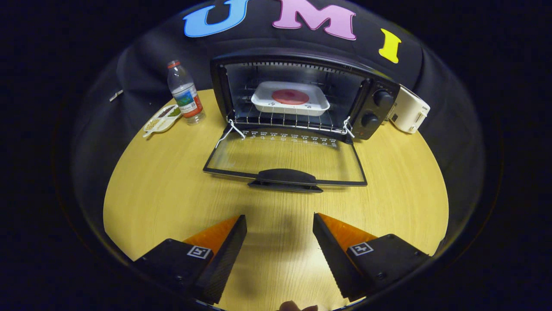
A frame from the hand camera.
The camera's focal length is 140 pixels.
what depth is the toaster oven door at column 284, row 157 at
Estimated at 265 mm.
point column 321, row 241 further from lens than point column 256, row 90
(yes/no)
No.
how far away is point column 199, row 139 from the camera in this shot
295 mm.
